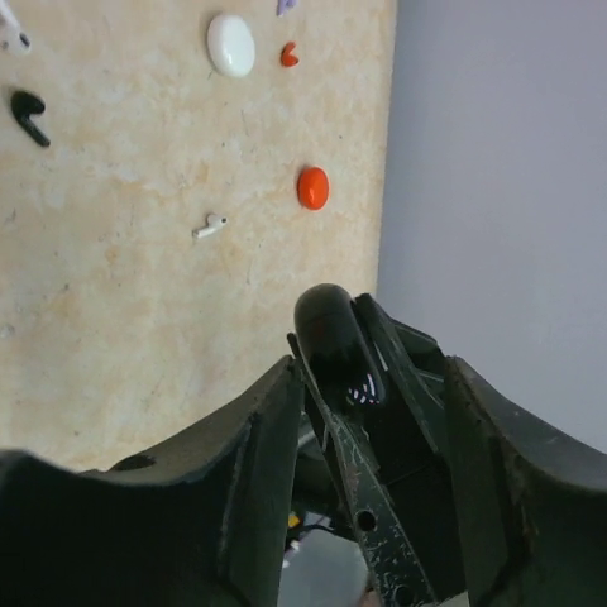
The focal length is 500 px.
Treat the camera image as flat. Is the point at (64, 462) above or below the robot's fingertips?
below
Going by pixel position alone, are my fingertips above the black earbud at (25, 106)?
no
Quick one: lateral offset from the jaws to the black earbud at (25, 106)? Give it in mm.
195 left
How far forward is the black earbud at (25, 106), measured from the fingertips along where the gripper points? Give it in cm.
17.6
